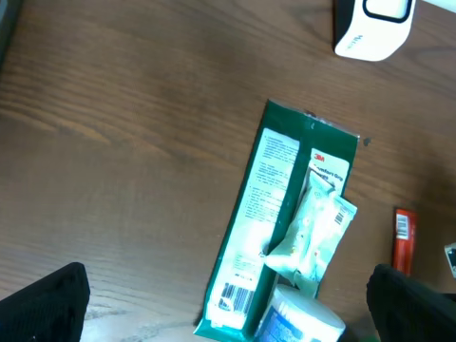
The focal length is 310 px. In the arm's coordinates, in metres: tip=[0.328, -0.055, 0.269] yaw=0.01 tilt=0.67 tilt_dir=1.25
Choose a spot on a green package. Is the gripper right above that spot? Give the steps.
Green package: pixel (300, 139)
Where the gripper would land: (165, 238)
Gap right in the picture ≈ 0.170 m
Gap up in the picture ≈ 0.129 m
Picture right, in the arm's axes = (cos(yaw), sin(yaw)) = (cos(0.01), sin(0.01)) = (1.000, 0.010)
Picture up, in the arm's axes = (-sin(yaw), cos(yaw)) = (-0.010, 1.000)
Move = gap right × picture right + gap up × picture up = 0.170 × (1.000, 0.010) + 0.129 × (-0.010, 1.000) = (0.169, 0.131) m
New position = tip + move = (0.328, -0.055) + (0.169, 0.131) = (0.497, 0.076) m
Length of the move = √(0.169² + 0.131²) = 0.214 m
Lined up (within 0.02 m)? 0.214 ≥ 0.02, so no
